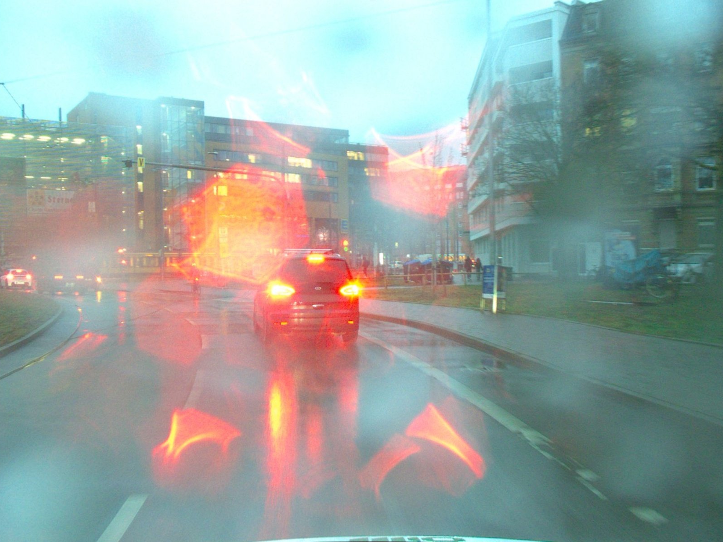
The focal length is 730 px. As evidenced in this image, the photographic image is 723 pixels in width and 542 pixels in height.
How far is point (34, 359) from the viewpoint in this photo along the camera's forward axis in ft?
40.9

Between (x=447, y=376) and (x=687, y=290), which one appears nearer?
(x=447, y=376)

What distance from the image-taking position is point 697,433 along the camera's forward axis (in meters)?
7.10

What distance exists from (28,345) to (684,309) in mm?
14750

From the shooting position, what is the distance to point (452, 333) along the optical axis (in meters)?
16.2

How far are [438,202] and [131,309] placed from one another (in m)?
46.2

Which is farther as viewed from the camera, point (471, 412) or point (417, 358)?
point (417, 358)

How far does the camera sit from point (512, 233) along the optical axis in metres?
58.8

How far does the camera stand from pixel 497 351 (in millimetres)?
13274

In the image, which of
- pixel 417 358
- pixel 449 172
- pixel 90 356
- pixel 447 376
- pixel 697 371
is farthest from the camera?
pixel 90 356

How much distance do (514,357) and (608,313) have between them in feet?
23.1

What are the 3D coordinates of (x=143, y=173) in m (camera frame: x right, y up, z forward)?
(-9.18, 3.91, 30.81)

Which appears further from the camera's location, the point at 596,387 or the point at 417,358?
the point at 417,358

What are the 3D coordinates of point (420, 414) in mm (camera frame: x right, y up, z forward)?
(629, -1455, 7754)

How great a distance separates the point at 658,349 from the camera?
1179 cm

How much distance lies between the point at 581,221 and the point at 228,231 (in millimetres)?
24852

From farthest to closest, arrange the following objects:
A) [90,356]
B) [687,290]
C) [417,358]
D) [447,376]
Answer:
[90,356], [687,290], [417,358], [447,376]

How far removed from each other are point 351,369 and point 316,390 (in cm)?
73

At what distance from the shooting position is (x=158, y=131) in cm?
3080

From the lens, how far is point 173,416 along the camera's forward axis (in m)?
7.56

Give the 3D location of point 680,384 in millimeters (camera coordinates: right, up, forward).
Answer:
(3928, -1335, 8945)

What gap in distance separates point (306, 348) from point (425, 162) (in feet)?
52.3

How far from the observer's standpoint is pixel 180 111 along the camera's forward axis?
30873 millimetres
